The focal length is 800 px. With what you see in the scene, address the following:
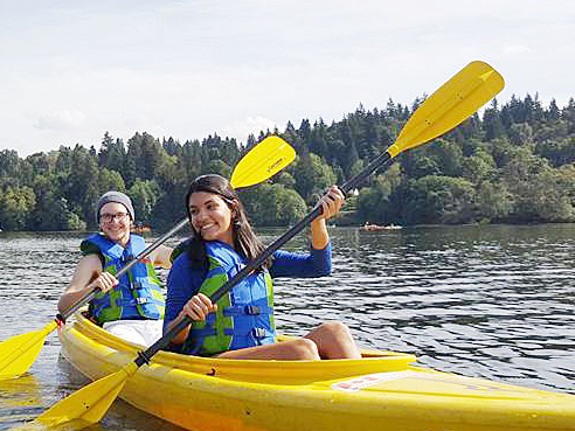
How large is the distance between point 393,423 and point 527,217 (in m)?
65.9

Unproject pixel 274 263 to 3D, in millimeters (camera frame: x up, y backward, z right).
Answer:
(-337, -5594, -94)

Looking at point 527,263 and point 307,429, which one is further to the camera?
point 527,263

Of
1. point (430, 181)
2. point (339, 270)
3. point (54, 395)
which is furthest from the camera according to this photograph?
point (430, 181)

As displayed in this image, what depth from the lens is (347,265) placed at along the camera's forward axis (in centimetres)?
2287

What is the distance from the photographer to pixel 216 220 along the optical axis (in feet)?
17.4

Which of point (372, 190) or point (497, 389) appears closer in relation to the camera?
point (497, 389)

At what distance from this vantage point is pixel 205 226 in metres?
5.31

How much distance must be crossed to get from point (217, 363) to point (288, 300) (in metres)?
9.46

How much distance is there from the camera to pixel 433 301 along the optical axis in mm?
13210

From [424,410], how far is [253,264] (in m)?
1.69

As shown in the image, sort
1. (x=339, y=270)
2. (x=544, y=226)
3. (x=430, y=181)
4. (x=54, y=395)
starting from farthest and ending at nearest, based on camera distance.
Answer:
(x=430, y=181) > (x=544, y=226) > (x=339, y=270) > (x=54, y=395)

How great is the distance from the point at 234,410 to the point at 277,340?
3.66 feet

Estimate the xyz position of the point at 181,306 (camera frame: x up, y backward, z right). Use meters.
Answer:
(-0.61, -5.31, -0.71)

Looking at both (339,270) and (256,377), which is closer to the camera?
(256,377)

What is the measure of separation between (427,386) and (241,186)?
3824mm

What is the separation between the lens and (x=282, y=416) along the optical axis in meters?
4.45

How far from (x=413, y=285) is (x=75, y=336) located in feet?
32.0

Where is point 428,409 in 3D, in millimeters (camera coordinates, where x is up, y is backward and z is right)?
(-909, -3709, 660)

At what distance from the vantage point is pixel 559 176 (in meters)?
70.8

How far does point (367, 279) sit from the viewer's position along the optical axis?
17.9m

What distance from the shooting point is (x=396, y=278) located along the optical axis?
17.9 metres

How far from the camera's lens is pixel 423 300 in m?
13.4
